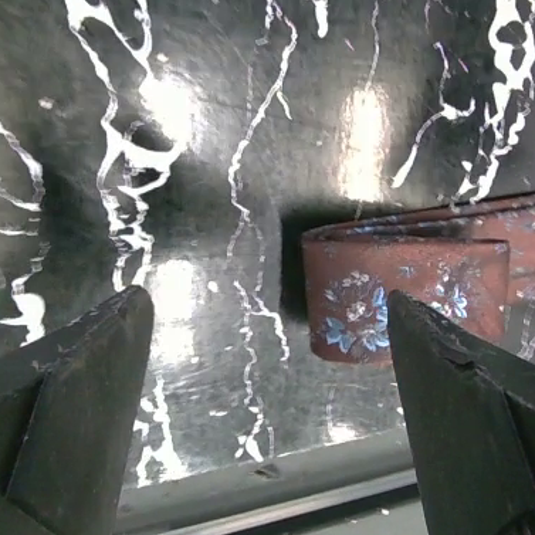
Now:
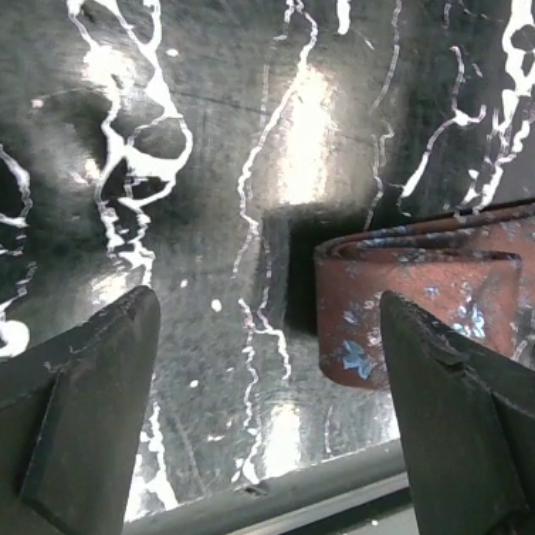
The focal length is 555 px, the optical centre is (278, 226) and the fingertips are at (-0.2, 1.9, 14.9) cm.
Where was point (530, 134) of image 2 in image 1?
[525, 126]
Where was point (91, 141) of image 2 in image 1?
[93, 136]
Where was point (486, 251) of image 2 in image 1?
[478, 239]
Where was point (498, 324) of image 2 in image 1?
[484, 306]
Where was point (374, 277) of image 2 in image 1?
[351, 256]
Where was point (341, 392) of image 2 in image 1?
[341, 377]
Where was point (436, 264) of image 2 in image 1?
[411, 244]
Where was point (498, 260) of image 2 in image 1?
[481, 243]
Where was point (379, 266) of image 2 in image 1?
[356, 246]
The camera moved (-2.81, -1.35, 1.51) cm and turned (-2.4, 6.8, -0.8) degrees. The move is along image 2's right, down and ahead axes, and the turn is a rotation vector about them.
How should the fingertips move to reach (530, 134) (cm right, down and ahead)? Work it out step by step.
In image 1: (525, 126)
Lens distortion: small
Corrected for the turn = (525, 126) rotated by (2.4, -6.8, 0.8) degrees = (453, 110)
Shift in x = 453 - 530 = -77 px
Pixels from centre = 453 - 278 = 175 px
Depth = (focal length * move right - pixels from centre * move ahead) / shift = (555 * (-2.81) - 175 * 1.51) / (-77) = (-1559.55 - 264.25) / (-77) = -1823.8 / (-77) = 23.7 cm
Right of the camera = (x - centre x) * depth / focal length = (530 - 278) * 23.7 / 555 = 10.8 cm
Down from the camera = (y - centre y) * depth / focal length = (134 - 226) * 23.7 / 555 = -3.9 cm
Offset = (right, down, depth) - fingertips = (10.8, -3.9, 23.7) - (-0.2, 1.9, 14.9) = (11.0, -5.8, 8.8) cm
Between the fingers? no
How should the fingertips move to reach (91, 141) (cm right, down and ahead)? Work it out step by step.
In image 1: (93, 136)
Lens distortion: small
Corrected for the turn = (93, 136) rotated by (2.4, -6.8, 0.8) degrees = (16, 104)
Shift in x = 16 - 91 = -75 px
Pixels from centre = 16 - 278 = -262 px
Depth = (focal length * move right - pixels from centre * move ahead) / shift = (555 * (-2.81) - (-262) * 1.51) / (-75) = (-1559.55 - (-395.62)) / (-75) = -1163.93 / (-75) = 15.5 cm
Right of the camera = (x - centre x) * depth / focal length = (91 - 278) * 15.5 / 555 = -5.2 cm
Down from the camera = (y - centre y) * depth / focal length = (141 - 226) * 15.5 / 555 = -2.4 cm
Offset = (right, down, depth) - fingertips = (-5.2, -2.4, 15.5) - (-0.2, 1.9, 14.9) = (-5.0, -4.3, 0.6) cm
Between the fingers? no
